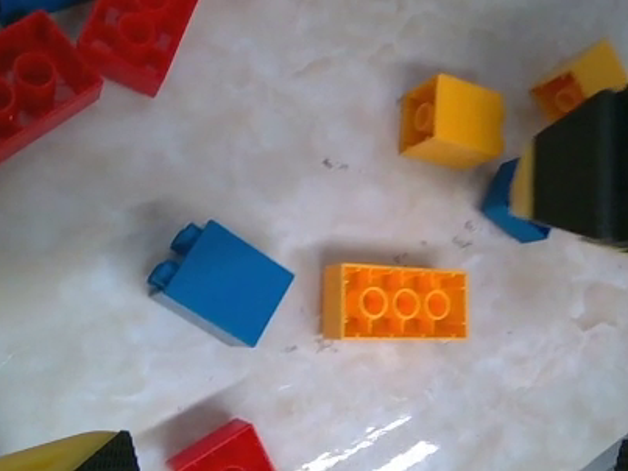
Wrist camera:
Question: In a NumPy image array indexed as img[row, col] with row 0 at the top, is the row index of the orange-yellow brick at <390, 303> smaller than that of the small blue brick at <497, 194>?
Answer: no

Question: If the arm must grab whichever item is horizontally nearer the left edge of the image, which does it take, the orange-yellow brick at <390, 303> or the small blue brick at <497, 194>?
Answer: the orange-yellow brick

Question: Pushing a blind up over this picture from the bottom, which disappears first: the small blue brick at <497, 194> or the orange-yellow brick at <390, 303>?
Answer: the orange-yellow brick

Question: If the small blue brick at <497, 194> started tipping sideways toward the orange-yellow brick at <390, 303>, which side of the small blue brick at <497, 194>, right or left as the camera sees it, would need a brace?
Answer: left

